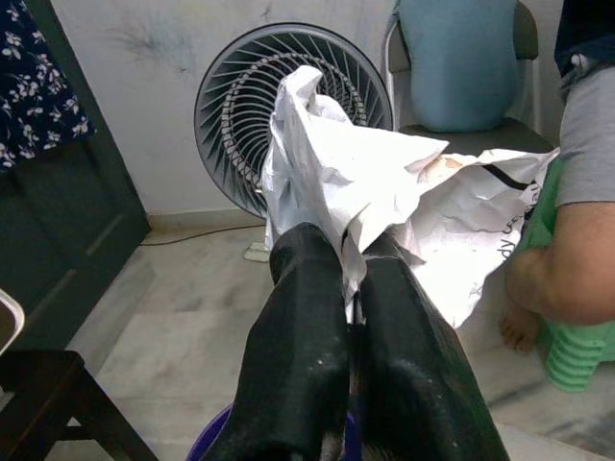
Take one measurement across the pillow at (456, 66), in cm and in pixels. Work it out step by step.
Real span: about 27.3 cm
Edge pixels: (411, 66), (515, 66)
Apparent span = 515 - 411 = 104 px
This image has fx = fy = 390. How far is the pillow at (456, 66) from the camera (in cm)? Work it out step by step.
Depth = focal length * real span / apparent span = 390 * 27.3 / 104 = 102.4 cm
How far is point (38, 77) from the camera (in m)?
1.040
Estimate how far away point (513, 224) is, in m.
0.099
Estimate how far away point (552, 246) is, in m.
0.608
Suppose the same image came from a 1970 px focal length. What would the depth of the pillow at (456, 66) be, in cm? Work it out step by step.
Depth = focal length * real span / apparent span = 1970 * 27.3 / 104 = 517.1 cm
